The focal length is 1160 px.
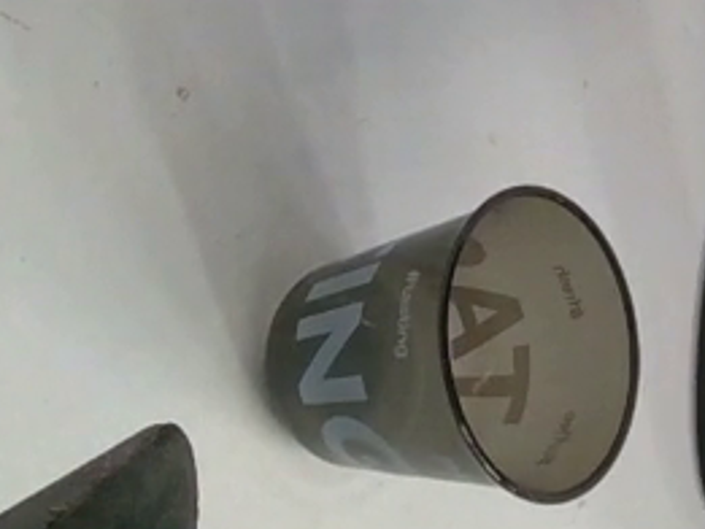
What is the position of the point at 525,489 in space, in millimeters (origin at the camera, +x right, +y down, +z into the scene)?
(48, 62, 314)

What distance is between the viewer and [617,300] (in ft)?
1.142

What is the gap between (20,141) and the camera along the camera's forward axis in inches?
12.87

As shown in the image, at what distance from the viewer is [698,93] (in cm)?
58.3

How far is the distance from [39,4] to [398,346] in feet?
0.453

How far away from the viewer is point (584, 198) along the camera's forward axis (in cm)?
50.2

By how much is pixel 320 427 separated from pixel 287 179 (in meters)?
0.088

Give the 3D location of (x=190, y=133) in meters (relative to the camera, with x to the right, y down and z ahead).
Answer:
(-0.048, -0.039, 0.364)

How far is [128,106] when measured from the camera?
0.351 meters

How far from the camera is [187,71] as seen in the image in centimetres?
36.8

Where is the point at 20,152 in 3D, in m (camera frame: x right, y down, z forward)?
(-0.087, -0.030, 0.327)

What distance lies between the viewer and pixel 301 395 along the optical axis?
346 millimetres

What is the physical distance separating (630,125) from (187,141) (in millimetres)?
250

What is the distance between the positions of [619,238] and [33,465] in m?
0.293

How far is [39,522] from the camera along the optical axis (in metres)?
0.111

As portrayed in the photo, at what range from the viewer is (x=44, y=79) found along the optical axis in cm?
33.4
